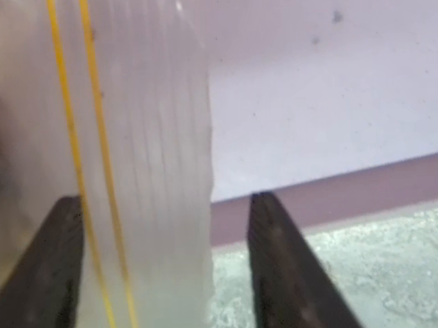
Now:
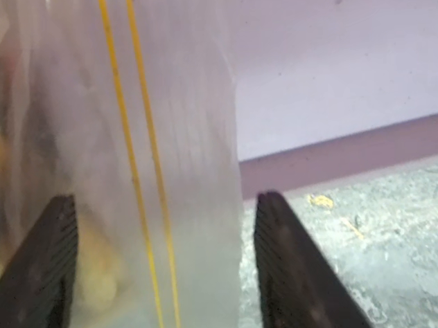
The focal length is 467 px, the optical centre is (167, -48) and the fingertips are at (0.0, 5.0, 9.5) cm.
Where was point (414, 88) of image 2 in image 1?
[391, 131]
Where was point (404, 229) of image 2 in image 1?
[377, 274]
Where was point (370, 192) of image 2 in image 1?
[343, 236]
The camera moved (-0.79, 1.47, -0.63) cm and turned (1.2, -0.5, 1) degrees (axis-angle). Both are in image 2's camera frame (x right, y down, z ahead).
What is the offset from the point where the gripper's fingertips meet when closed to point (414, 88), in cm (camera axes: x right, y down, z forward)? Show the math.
Same point in image 1: (391, 131)
Lens distortion: small
With the camera's turn undone = (391, 131) rotated by (-1.2, 0.5, -1) degrees = (401, 139)
Parallax in y = 139 - 88 = 51 px
Pixels from centre = 139 - (-48) = 187 px
Depth = (focal length * move down - pixels from centre * move ahead) / parallax = (467 * 1.47 - 187 * (-0.63)) / 51 = (686.49 - (-117.81)) / 51 = 804.3 / 51 = 15.8 cm
Right of the camera ~ 8.4 cm
Down from the camera ~ 4.3 cm
From the fingertips = (right, down, depth) - fingertips = (8.4, 4.3, 15.8) - (0.0, 5.0, 9.5) = (8.4, -0.7, 6.3) cm
Between the fingers? no
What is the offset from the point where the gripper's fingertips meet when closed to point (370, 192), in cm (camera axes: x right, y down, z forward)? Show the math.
Same point in image 1: (343, 236)
Lens distortion: small
With the camera's turn undone = (343, 236) rotated by (-1.2, 0.5, -1) degrees = (355, 247)
Parallax in y = 247 - 192 = 55 px
Pixels from centre = 247 - (-48) = 295 px
Depth = (focal length * move down - pixels from centre * move ahead) / parallax = (467 * 1.47 - 295 * (-0.63)) / 55 = (686.49 - (-185.85)) / 55 = 872.34 / 55 = 15.9 cm
Right of the camera ~ 6.9 cm
Down from the camera ~ 7.7 cm
From the fingertips = (right, down, depth) - fingertips = (6.9, 7.7, 15.9) - (0.0, 5.0, 9.5) = (6.9, 2.7, 6.4) cm
Between the fingers? no
